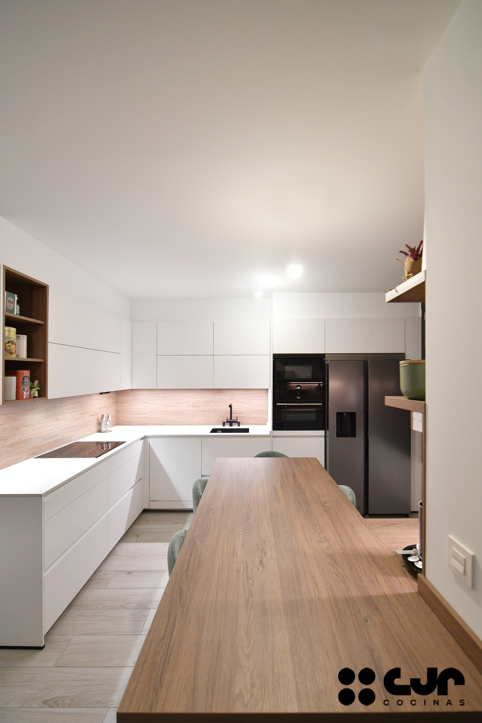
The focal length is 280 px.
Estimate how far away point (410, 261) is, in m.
1.165
